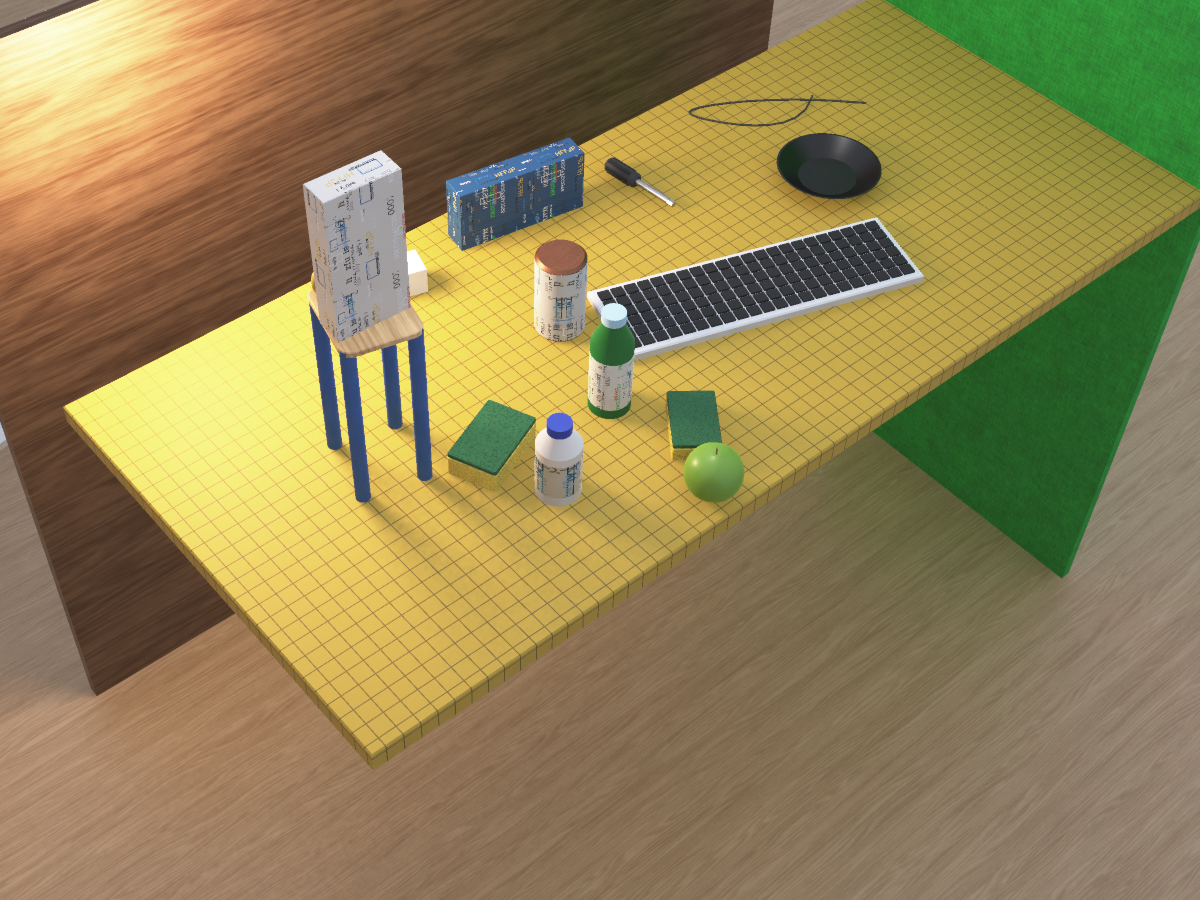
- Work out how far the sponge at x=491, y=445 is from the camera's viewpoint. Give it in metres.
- 1.97 m
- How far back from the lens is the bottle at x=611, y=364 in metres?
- 1.99 m
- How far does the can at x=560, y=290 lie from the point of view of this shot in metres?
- 2.07 m
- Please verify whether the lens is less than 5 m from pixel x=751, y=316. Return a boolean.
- True
